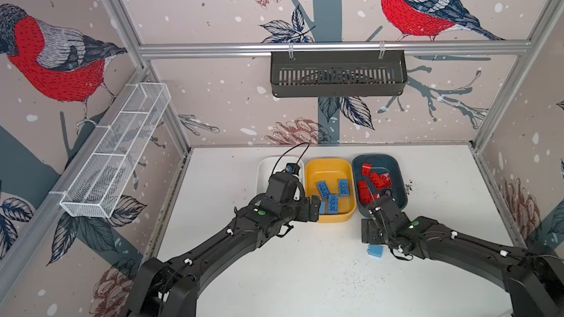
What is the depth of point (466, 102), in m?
1.127
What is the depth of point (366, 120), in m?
1.202
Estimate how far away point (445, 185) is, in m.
1.112
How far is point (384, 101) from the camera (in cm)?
113.4
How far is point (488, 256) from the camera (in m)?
0.509
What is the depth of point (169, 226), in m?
1.012
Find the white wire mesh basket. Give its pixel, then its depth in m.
(94, 192), 0.707 m
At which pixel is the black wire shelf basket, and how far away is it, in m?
(314, 74), 1.081 m
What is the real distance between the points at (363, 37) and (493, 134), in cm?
64.4
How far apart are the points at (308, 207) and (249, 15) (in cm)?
58.7
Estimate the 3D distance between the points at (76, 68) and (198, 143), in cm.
54.8
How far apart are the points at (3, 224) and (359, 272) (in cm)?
80.2
